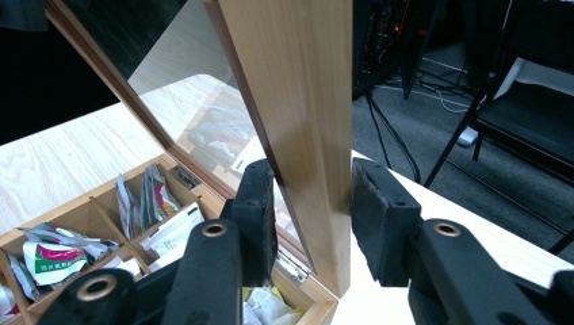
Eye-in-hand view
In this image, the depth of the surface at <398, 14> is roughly 178.6 cm.
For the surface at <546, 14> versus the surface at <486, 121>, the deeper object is the surface at <486, 121>.
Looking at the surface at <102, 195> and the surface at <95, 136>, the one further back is the surface at <95, 136>.
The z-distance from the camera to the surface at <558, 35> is 73.1 cm.
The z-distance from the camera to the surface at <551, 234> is 111.9 cm.
